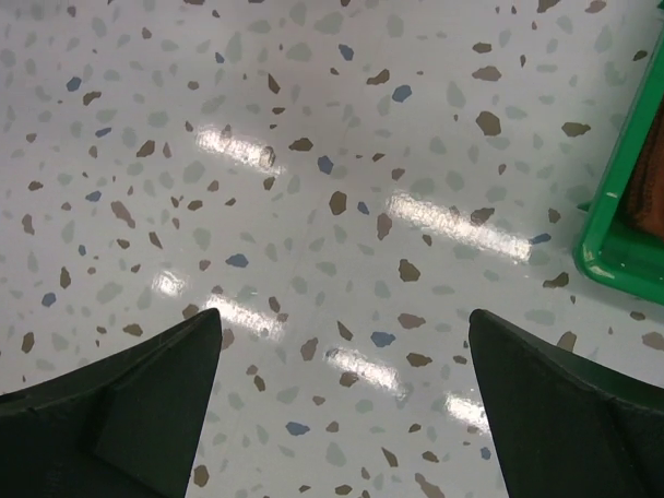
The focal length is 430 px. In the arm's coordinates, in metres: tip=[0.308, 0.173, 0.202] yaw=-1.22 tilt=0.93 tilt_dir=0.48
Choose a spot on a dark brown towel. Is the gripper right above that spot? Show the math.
Dark brown towel: at (659, 185)
Where the gripper would land: (389, 302)
Error right in the picture ≈ 0.175 m
Error up in the picture ≈ 0.076 m
Picture right, in the arm's axes = (cos(yaw), sin(yaw)) = (cos(-1.22), sin(-1.22)) = (0.344, -0.939)
Picture up, in the arm's axes = (-sin(yaw), cos(yaw)) = (0.939, 0.344)
Move = error right · picture right + error up · picture up = 0.175 · (0.344, -0.939) + 0.076 · (0.939, 0.344) = (0.132, -0.138) m
Goal = tip + move = (0.308, 0.173) + (0.132, -0.138) = (0.440, 0.035) m
Distance to move = √(0.132² + (-0.138)²) = 0.191 m
Lined up (within 0.02 m)? 0.191 ≥ 0.02, so no
